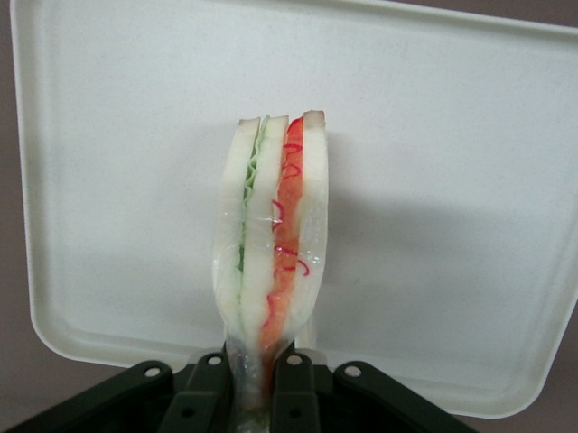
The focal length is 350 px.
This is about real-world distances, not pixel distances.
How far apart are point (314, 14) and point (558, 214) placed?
20.4 centimetres

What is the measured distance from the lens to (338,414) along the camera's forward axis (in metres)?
0.107

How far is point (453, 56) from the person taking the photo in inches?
8.26

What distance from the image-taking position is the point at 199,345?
0.269 metres

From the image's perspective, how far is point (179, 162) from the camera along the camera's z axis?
23.3cm

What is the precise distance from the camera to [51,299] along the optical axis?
0.262 m

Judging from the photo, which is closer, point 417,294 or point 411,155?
point 411,155

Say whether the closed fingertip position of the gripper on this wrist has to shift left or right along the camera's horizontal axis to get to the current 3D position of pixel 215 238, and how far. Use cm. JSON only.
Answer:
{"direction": "left", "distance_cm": 1.8}

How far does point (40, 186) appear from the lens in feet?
0.785

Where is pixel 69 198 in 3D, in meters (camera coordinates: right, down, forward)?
(-0.155, -0.016, 0.242)

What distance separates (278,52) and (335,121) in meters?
0.054

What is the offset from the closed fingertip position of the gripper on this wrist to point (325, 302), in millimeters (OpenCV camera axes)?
(37, 7, 92)

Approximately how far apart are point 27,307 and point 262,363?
23.9 centimetres

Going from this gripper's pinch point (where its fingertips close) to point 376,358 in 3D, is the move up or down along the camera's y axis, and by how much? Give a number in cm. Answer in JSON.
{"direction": "down", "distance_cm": 5.3}

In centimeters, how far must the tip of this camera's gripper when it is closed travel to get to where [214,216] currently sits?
10.4

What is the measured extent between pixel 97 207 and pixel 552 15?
12.15 inches

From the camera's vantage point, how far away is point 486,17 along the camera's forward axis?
20.2 cm

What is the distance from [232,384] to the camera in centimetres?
11.6

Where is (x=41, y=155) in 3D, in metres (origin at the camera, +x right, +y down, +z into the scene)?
(-0.168, -0.044, 0.234)

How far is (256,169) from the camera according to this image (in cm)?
15.1

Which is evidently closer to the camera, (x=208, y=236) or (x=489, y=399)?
(x=208, y=236)

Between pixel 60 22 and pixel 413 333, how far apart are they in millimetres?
313

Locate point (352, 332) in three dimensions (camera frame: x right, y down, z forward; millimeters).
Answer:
(46, 83, 261)

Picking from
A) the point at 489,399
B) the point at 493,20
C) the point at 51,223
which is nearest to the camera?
the point at 493,20

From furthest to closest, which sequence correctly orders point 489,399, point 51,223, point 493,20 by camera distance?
point 489,399
point 51,223
point 493,20

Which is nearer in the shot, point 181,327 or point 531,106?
point 531,106

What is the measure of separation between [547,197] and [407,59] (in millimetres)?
129
